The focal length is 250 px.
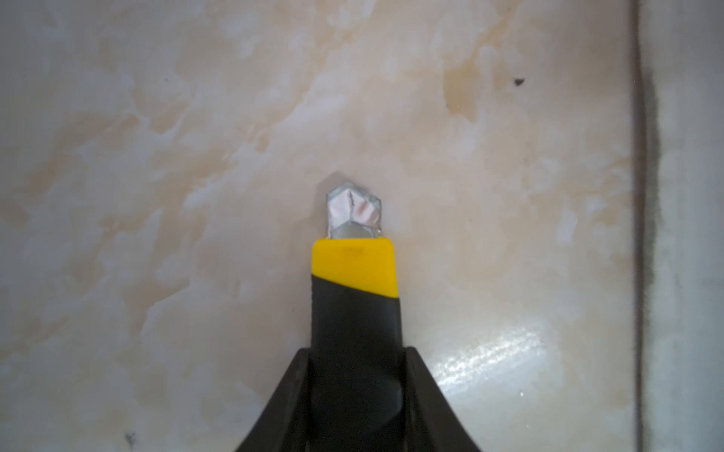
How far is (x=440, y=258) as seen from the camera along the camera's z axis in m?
0.098

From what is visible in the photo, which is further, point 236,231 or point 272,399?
point 236,231

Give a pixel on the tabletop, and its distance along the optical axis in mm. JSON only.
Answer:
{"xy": [157, 156], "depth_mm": 93}

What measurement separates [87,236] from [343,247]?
0.095 meters

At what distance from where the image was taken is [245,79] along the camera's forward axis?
0.093 meters

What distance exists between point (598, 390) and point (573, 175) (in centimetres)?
8.2

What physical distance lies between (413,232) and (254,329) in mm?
70

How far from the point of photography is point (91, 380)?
0.095 meters

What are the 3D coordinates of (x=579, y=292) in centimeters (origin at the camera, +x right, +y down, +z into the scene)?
(8.7, 2.7, 10.1)

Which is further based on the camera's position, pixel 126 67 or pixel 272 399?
pixel 126 67

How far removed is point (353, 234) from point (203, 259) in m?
0.057

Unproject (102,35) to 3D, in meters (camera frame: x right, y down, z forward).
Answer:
(-0.092, -0.062, 0.091)

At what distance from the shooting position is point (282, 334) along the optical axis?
0.097 metres

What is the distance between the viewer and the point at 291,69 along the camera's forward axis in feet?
0.307

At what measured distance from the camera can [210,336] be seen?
0.316 ft

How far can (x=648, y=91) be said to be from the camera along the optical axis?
9.8 centimetres

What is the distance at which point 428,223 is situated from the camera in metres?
0.097
